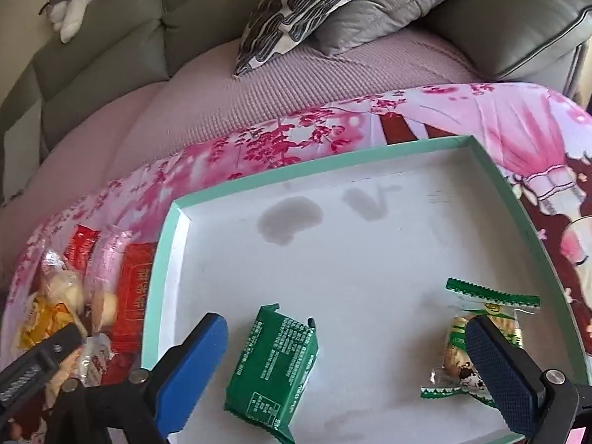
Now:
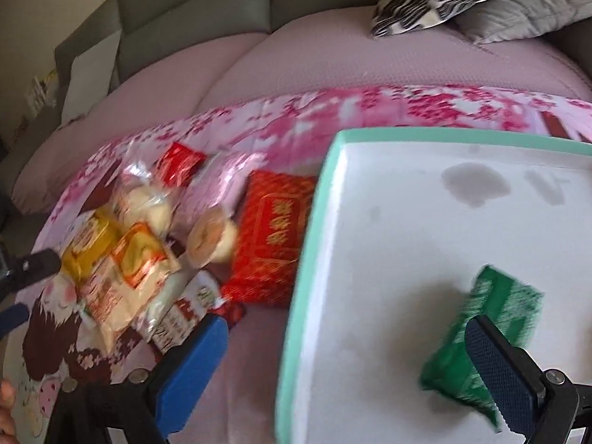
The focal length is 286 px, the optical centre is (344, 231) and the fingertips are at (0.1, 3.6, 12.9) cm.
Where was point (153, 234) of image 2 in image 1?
[68, 311]
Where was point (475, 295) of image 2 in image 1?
[252, 334]
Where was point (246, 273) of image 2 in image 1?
[122, 331]
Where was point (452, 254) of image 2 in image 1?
[258, 294]
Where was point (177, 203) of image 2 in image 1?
[83, 281]
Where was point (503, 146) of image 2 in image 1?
[315, 175]
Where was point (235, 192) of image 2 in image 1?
[116, 267]
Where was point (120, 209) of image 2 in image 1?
[46, 293]
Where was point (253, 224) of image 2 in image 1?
[125, 292]
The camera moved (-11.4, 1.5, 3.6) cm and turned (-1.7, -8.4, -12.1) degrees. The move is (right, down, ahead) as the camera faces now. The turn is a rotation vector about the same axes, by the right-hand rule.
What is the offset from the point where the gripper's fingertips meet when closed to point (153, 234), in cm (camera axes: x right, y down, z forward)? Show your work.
Match in image 1: (68, 311)
Lens distortion: too large to triangulate
Estimated depth ≈ 17.6 cm
Right of the camera ≈ -14.0 cm
Down from the camera ≈ 0.2 cm
Offset = (right, down, depth) - fingertips = (-14.0, 0.2, 17.6) - (0.1, 3.6, 12.9) = (-14.1, -3.4, 4.7) cm
Between the fingers? no
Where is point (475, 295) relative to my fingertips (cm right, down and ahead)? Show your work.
Match in image 1: (252, 334)
Lens distortion: too large to triangulate
Estimated depth ≈ 13.6 cm
Right of the camera ≈ 6.9 cm
Down from the camera ≈ 3.3 cm
Offset = (right, down, depth) - fingertips = (6.9, 3.3, 13.6) - (0.1, 3.6, 12.9) = (6.8, -0.3, 0.7) cm
Between the fingers? no
